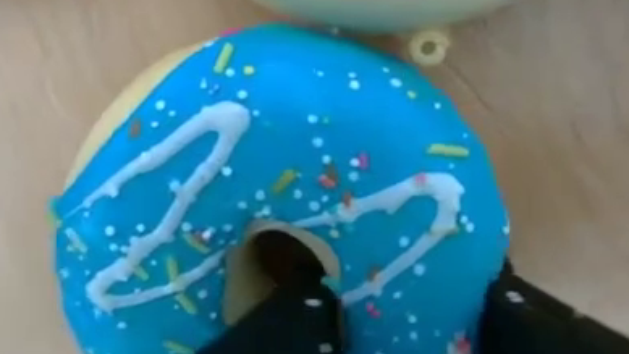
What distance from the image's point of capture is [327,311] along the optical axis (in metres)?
0.080

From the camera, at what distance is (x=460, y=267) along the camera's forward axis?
0.258 ft

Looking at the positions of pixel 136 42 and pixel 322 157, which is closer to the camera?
pixel 322 157

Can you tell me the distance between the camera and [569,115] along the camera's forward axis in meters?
0.099

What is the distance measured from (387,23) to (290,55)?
0.018 m

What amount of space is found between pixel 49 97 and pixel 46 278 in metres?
0.042

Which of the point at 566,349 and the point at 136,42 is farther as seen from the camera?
the point at 136,42

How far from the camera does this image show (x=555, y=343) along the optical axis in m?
0.065

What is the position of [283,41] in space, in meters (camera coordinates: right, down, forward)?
(-0.005, -0.021, 0.080)

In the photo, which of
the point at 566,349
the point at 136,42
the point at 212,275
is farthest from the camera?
the point at 136,42

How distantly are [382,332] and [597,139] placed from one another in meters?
0.059

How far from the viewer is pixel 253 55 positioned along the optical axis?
0.078m

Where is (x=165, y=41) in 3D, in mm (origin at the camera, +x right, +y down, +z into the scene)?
(-30, -28, 108)

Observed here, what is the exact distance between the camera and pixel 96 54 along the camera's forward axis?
0.110m

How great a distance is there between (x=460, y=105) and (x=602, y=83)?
27mm

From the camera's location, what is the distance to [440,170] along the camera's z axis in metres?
0.077

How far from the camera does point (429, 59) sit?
98 mm

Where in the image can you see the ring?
(400, 273)
